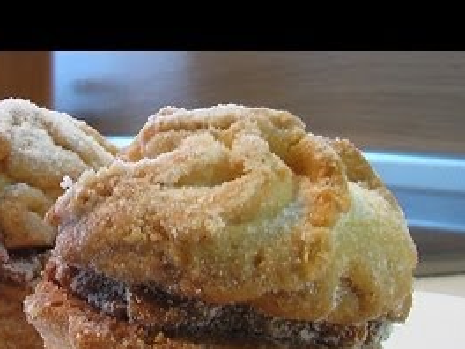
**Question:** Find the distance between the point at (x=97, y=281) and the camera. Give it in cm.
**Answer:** 26

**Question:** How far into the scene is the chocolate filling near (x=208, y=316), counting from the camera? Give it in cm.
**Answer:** 25

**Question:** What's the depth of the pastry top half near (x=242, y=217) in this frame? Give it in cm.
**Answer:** 25

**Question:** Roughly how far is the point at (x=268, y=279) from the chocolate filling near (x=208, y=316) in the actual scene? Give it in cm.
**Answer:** 1

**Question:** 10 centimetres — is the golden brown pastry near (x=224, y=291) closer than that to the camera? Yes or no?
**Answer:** no

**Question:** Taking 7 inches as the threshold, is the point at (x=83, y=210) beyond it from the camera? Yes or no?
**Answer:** yes

